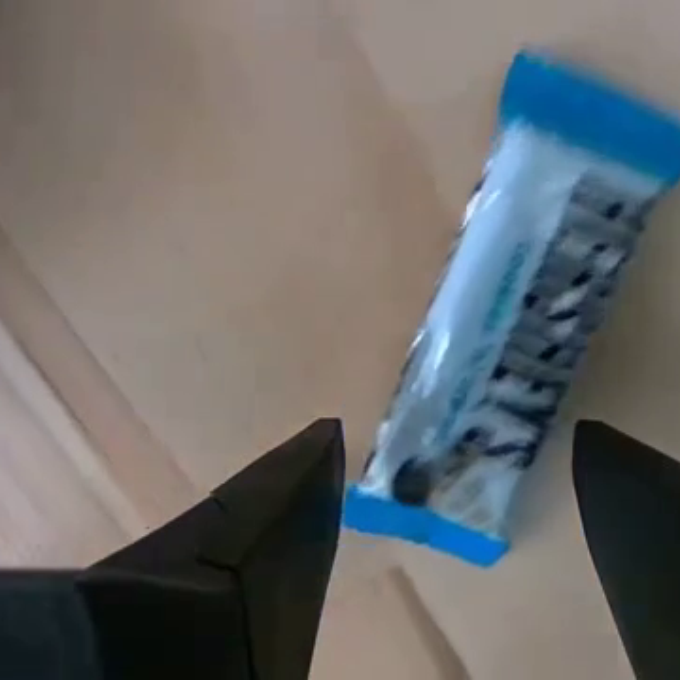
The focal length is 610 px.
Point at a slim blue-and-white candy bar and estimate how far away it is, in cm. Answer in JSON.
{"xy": [588, 157], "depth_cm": 9.9}
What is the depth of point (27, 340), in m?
0.12
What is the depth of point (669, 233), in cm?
11.0
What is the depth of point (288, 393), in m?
0.12
